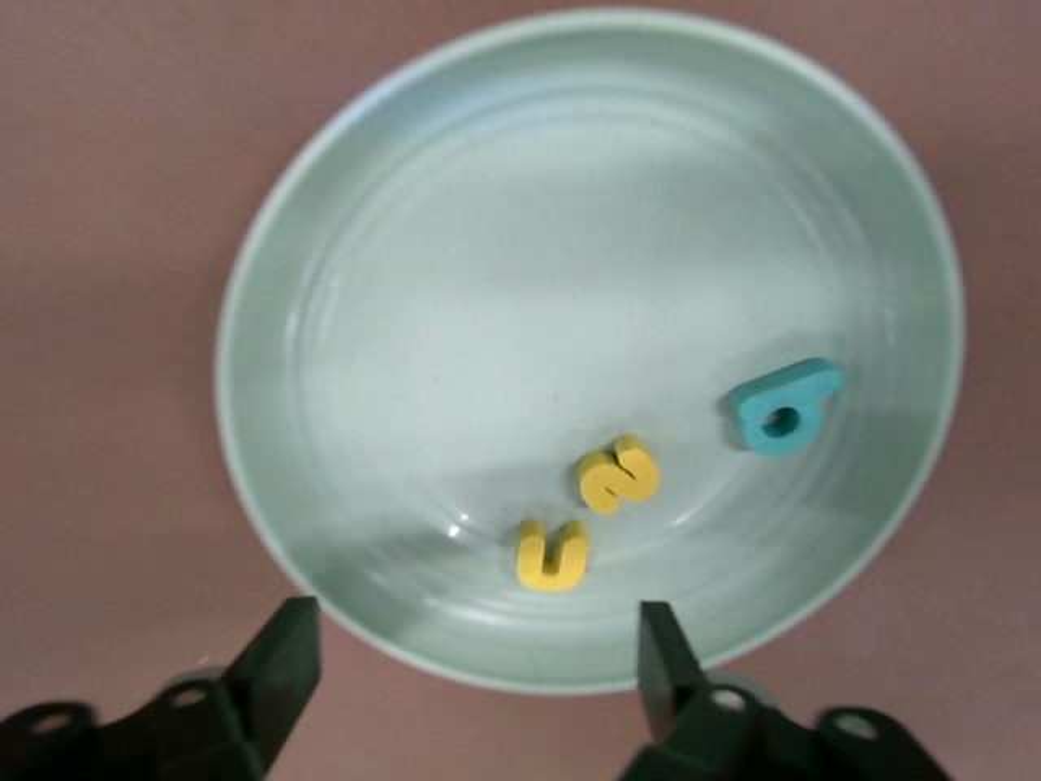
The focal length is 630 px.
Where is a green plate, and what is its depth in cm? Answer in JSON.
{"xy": [405, 213], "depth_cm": 16.5}
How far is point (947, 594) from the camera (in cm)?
23.7
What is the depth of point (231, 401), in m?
0.16
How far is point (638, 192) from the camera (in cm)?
16.6
